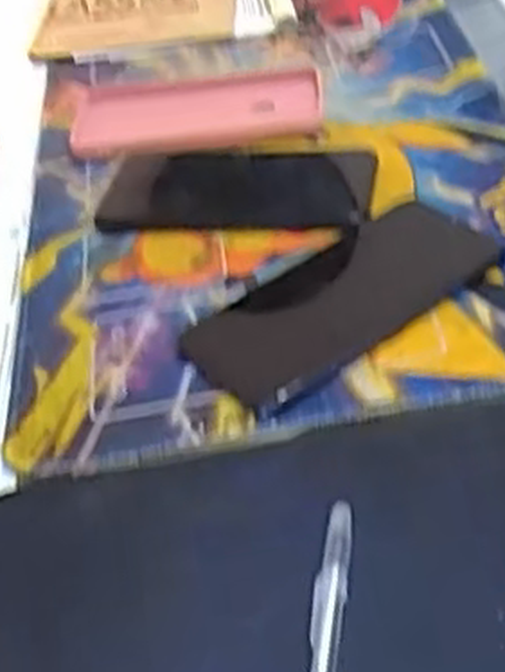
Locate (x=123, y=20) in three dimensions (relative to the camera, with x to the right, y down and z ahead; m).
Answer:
(-0.097, -0.237, 0.796)

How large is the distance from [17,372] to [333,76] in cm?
31.8

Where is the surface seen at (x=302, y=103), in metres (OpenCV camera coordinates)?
(0.032, -0.148, 0.670)

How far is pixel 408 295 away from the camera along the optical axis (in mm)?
522

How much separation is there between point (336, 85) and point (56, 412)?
1.067 ft

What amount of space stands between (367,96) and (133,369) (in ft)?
0.914

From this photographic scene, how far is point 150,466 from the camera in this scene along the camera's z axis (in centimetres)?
46.5

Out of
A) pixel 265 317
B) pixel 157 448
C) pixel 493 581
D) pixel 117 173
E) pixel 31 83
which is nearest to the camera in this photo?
pixel 493 581

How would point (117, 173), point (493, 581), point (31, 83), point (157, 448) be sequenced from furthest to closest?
1. point (31, 83)
2. point (117, 173)
3. point (157, 448)
4. point (493, 581)

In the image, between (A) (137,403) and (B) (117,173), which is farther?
(B) (117,173)

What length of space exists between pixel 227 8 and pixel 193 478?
1.553ft

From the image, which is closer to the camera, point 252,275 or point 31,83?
point 252,275

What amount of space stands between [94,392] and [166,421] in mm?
42

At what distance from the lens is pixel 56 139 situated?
682mm

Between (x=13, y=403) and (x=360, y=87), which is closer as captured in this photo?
(x=13, y=403)

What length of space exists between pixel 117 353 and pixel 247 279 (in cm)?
7.9

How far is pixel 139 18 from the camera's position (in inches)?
31.08

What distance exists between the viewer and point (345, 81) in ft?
2.319

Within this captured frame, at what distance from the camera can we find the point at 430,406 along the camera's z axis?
47.3cm

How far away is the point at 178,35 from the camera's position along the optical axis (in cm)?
77.1

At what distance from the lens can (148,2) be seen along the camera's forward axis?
2.630 feet

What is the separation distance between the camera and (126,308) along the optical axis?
0.546 meters

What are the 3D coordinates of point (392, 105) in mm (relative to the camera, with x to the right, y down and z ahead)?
(89, -147, 667)
